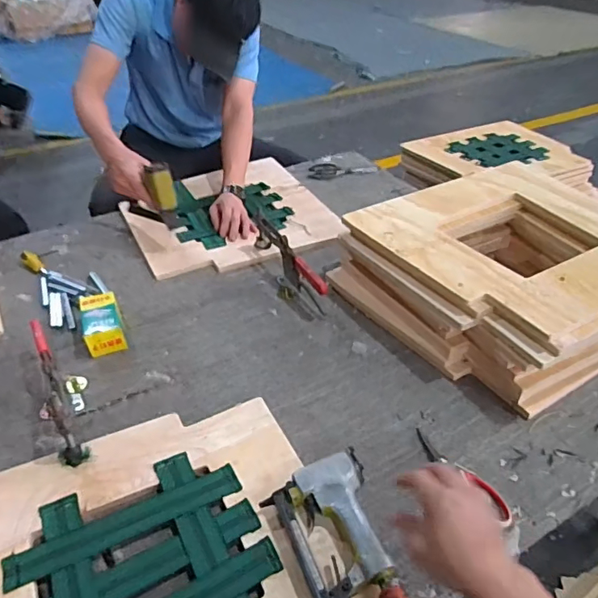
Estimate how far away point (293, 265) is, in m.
1.043
